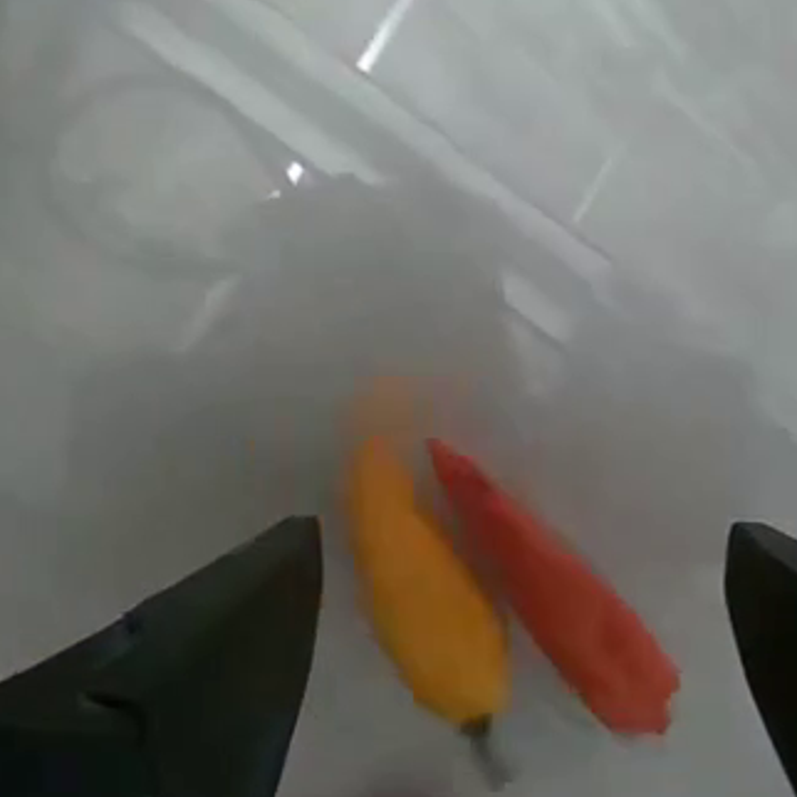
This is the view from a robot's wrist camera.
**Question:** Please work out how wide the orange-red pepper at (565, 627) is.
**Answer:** 1.4 centimetres.

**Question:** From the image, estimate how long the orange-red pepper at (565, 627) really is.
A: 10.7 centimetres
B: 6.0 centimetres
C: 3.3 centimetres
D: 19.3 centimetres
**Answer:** B

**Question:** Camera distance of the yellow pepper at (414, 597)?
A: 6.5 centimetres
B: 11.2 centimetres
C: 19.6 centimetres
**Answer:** B

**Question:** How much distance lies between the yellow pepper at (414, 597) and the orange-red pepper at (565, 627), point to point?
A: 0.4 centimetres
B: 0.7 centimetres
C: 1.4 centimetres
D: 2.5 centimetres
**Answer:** D

